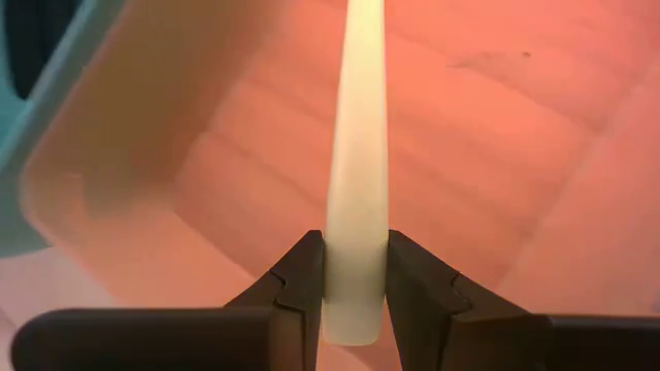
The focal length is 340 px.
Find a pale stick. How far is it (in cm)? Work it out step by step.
Pixel: (356, 223)
Opposite edges: (331, 172), (387, 172)
Size in pixels = 387 - 331 = 56 px
Real size ≈ 1.6 cm
Distance from the camera = focal length · real size / size in pixels = 340 · 1.6 / 56 = 9.7 cm
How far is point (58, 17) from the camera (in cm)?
20.5
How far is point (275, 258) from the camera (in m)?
0.169
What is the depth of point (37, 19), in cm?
20.7
